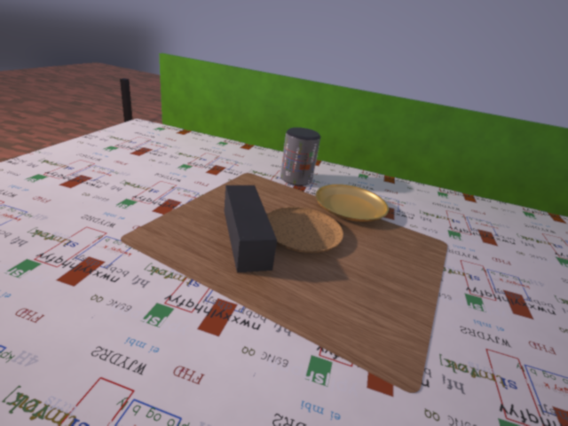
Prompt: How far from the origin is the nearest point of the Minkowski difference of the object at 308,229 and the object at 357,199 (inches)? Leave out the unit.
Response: 0.4

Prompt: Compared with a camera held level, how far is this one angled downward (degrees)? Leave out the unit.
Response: 30

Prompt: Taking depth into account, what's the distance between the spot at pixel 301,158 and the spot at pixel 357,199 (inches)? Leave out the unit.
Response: 5.7

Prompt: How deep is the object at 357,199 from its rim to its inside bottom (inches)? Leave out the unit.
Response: 0.6

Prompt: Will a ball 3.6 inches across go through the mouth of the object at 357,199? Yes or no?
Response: yes

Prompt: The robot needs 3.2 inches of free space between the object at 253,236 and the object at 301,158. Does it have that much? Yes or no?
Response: yes

